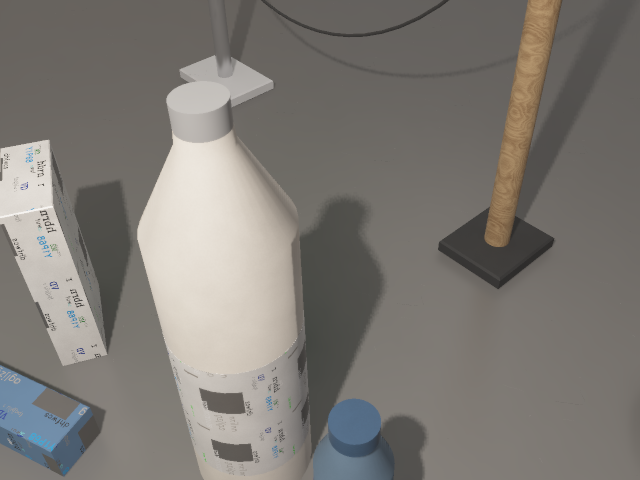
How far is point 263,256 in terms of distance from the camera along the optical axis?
0.353 meters

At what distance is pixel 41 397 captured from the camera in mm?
532

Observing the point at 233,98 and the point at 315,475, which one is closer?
the point at 315,475

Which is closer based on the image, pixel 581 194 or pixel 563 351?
pixel 563 351

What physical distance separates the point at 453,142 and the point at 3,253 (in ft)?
1.708

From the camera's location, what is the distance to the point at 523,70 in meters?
0.553

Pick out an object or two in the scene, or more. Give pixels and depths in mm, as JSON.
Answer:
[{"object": "box", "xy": [51, 250], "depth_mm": 518}]

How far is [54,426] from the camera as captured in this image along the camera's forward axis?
51.3 centimetres

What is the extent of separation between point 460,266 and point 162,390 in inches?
12.02

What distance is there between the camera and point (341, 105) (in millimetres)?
907

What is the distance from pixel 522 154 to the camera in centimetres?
60.4

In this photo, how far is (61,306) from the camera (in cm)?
55.5

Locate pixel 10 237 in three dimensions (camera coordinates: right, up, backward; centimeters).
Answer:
(-22.4, 0.2, -49.9)

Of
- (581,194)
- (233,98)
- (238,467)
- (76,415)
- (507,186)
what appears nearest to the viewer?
(238,467)

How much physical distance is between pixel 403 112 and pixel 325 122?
0.103 m

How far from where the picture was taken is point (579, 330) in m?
0.616

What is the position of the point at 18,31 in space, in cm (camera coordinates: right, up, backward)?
(-47.7, 33.0, -109.2)

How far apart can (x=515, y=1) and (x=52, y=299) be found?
35.64 inches
